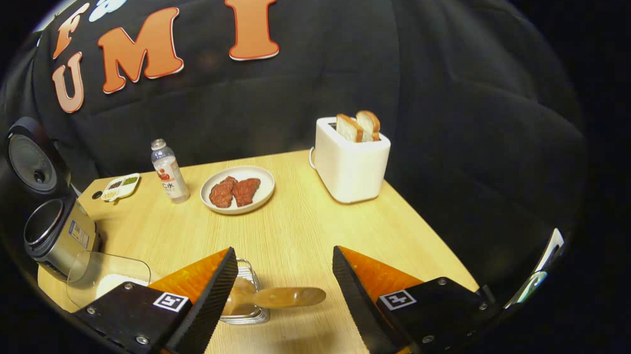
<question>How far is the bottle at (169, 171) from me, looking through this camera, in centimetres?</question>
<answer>39.8cm from the camera.</answer>
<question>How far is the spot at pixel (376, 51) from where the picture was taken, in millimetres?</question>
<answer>Maybe 581mm.</answer>
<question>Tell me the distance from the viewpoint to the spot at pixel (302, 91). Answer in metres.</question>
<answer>Around 0.616m.</answer>
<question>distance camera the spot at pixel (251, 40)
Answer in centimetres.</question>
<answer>About 46.2cm from the camera.</answer>
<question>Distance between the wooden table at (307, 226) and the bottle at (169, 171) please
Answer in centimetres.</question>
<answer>Somewhere around 35.8cm.</answer>
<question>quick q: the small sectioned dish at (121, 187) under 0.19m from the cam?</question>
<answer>No</answer>
